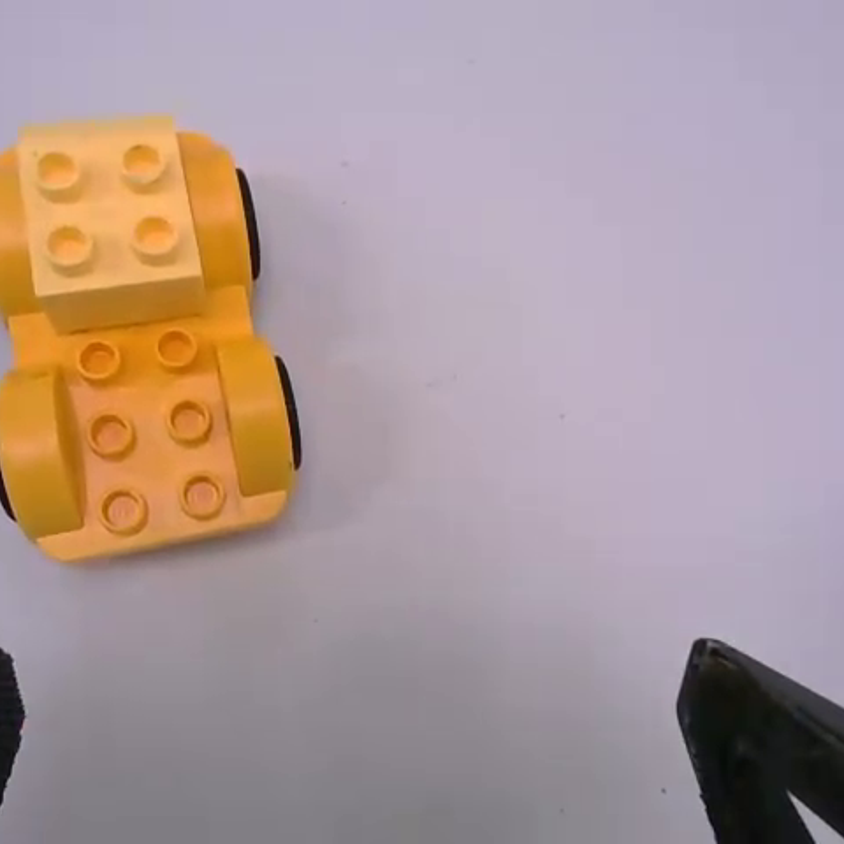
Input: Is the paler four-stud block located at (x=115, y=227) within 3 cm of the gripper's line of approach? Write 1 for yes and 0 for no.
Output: 0
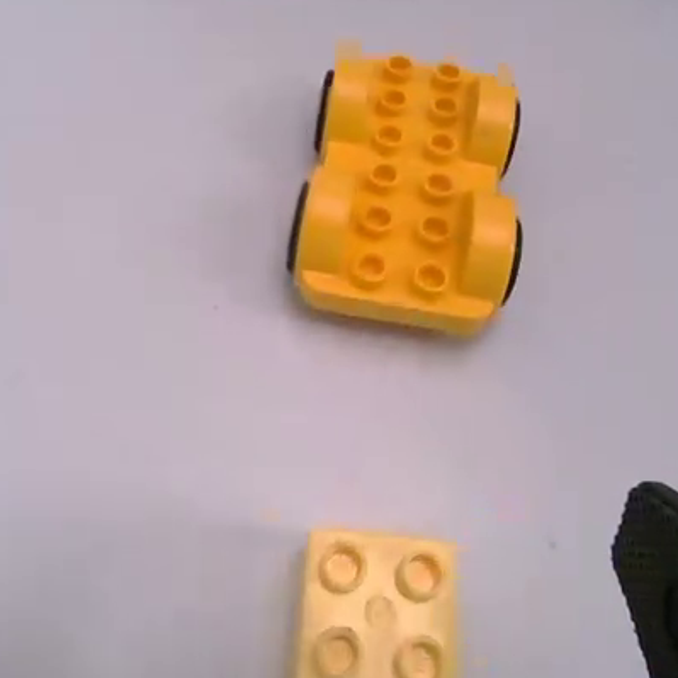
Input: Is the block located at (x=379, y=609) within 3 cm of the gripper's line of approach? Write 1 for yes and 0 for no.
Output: 0
